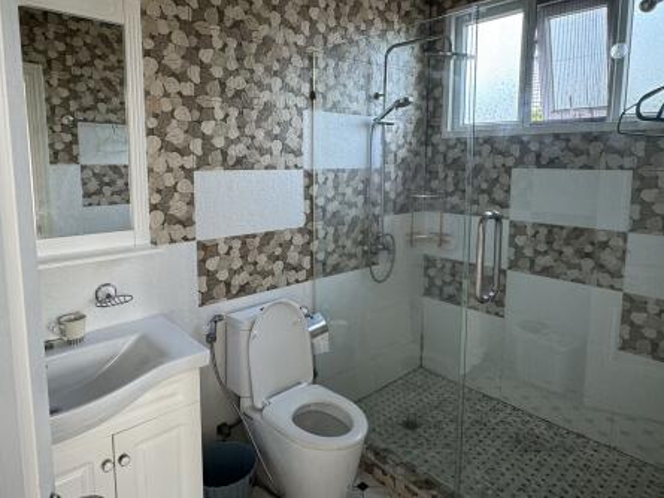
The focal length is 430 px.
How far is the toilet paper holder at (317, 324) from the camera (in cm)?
226.2
